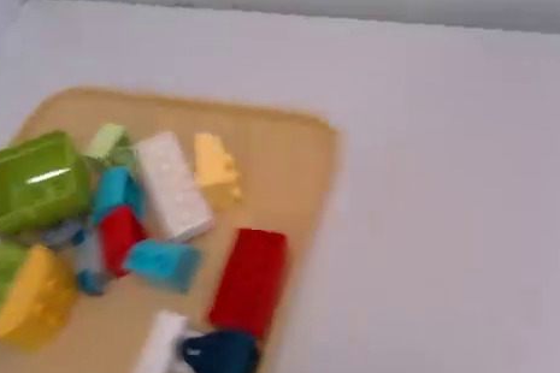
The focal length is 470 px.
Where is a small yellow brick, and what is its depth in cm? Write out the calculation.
Location: (217, 169)
Edge pixels: (214, 135), (219, 207)
Size in the image = √((219 − 214)² + (207 − 135)²) = 72 px
Physical size ≈ 4.9 cm
Distance = focal length × physical size ÷ size in the image = 470 × 4.9 ÷ 72 = 32.0 cm
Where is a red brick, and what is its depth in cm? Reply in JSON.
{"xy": [249, 280], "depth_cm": 27.8}
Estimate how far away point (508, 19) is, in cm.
40.2
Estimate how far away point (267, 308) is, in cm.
27.4
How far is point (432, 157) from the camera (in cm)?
33.5
